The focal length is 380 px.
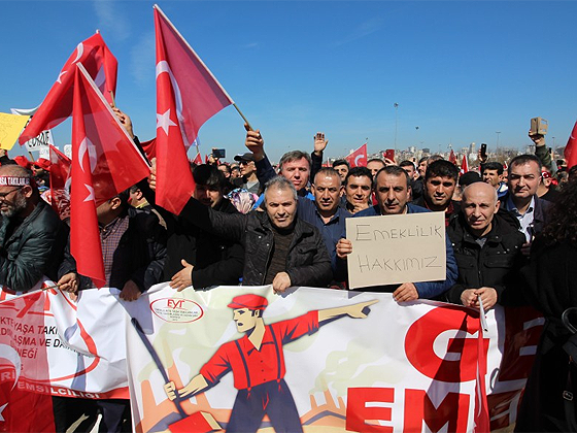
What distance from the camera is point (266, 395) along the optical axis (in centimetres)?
288

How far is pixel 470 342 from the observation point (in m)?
2.70

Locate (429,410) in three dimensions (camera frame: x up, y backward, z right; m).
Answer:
(-1.44, -2.73, 1.04)

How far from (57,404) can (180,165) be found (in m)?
2.37

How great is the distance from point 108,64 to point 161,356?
8.86 feet

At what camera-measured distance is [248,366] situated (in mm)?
2881

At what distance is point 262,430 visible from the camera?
2.89m

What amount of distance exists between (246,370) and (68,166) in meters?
2.54

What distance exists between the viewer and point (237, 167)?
47.6 feet

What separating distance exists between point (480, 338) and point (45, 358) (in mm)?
3385

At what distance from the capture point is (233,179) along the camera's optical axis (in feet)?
37.0

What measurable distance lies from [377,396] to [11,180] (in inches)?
136

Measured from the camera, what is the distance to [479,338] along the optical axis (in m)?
2.40

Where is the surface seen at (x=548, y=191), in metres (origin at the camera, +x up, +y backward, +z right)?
(0.34, -4.85, 3.47)

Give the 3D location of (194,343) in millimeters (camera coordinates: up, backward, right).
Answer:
(-984, -2953, -723)

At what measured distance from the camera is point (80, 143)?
2740mm

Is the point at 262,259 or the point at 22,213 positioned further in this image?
the point at 22,213

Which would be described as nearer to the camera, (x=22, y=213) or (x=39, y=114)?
(x=39, y=114)

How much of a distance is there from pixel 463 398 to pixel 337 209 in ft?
6.13

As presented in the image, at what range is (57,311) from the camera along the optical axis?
126 inches
